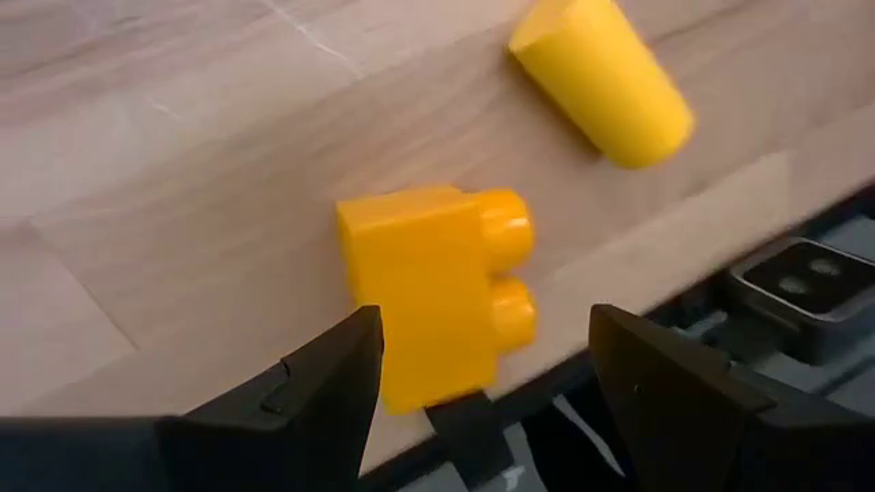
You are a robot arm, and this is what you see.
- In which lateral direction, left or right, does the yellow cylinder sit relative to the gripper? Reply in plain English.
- To line up with the yellow cylinder, the gripper must shift right.
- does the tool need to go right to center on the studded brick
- no
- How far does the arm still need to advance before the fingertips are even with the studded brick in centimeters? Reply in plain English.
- Ignoring sideways offset, the studded brick is ahead of the fingertips along the approach axis by 1.8 centimeters.
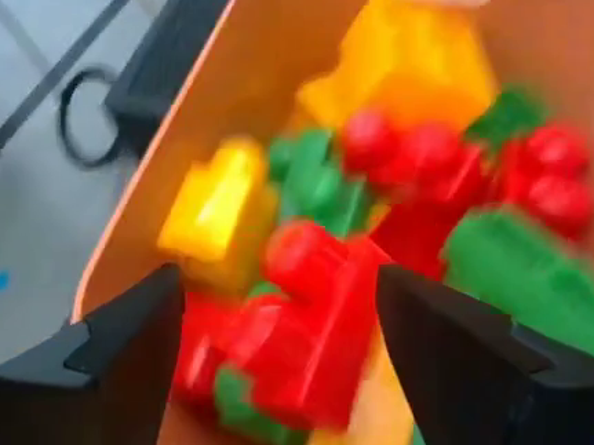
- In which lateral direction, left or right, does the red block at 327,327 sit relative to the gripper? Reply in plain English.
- To line up with the red block at 327,327, the gripper must shift right.
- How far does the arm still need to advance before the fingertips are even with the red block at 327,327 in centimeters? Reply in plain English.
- Ignoring sideways offset, the red block at 327,327 is ahead of the fingertips along the approach axis by 3.9 centimeters.
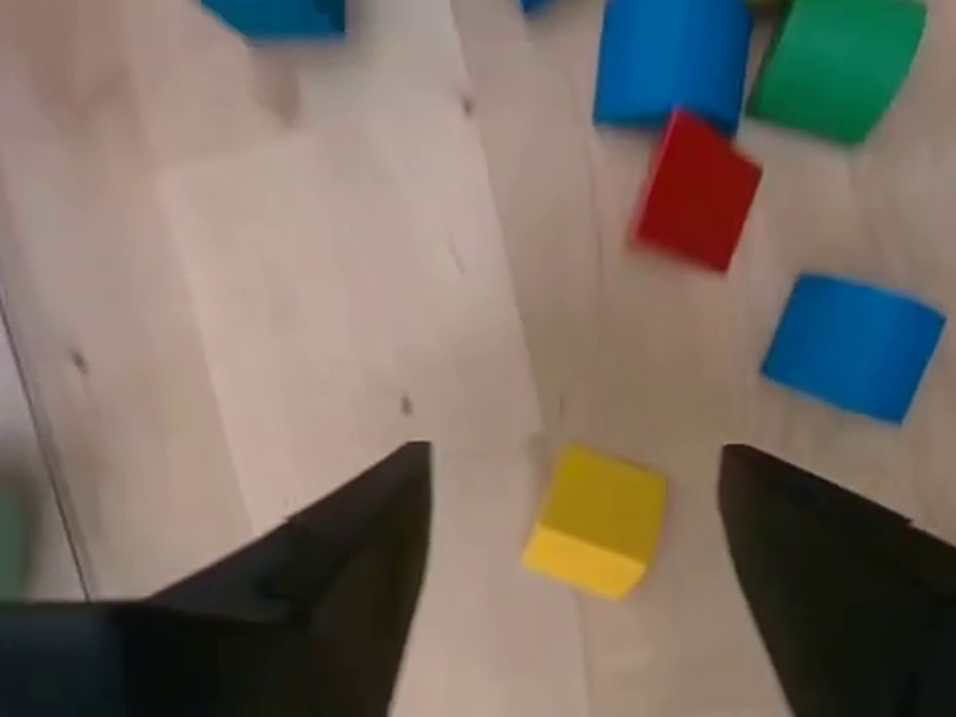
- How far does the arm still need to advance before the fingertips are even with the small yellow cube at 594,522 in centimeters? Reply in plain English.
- Ignoring sideways offset, the small yellow cube at 594,522 is ahead of the fingertips along the approach axis by 5.2 centimeters.
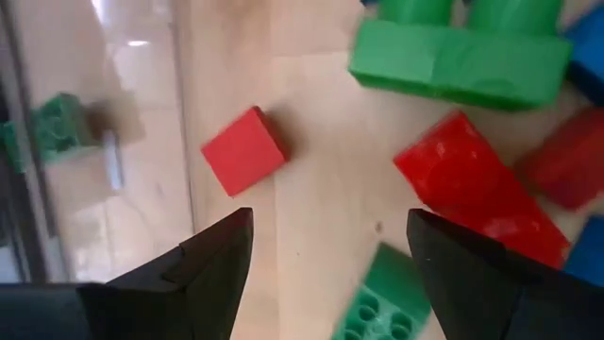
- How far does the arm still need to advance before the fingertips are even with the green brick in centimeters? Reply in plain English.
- Ignoring sideways offset, the green brick is ahead of the fingertips along the approach axis by 0.6 centimeters.
